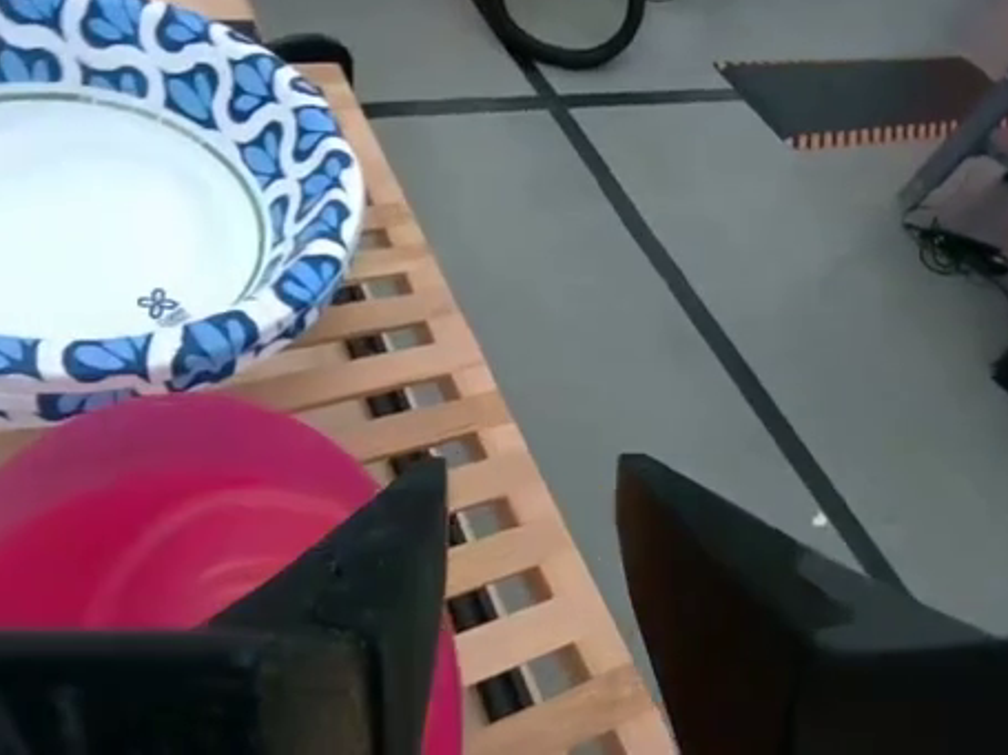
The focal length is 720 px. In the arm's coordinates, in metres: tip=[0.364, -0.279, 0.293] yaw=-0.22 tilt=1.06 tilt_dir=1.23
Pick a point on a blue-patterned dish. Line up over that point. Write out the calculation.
Blue-patterned dish: at (54, 182)
Going straight down, the gripper lands at: (397, 704)
Gap right in the picture ≈ -0.150 m
Gap up in the picture ≈ 0.176 m
Picture right, in the arm's axes = (cos(yaw), sin(yaw)) = (cos(-0.22), sin(-0.22)) = (0.976, -0.218)
Picture up, in the arm's axes = (-sin(yaw), cos(yaw)) = (0.218, 0.976)
Move = gap right × picture right + gap up × picture up = -0.150 × (0.976, -0.218) + 0.176 × (0.218, 0.976) = (-0.108, 0.204) m
Goal = tip + move = (0.364, -0.279) + (-0.108, 0.204) = (0.256, -0.075) m
Distance to move = √((-0.108)² + 0.204²) = 0.231 m
Already lined up (within 0.02 m)? 0.231 ≥ 0.02, so no
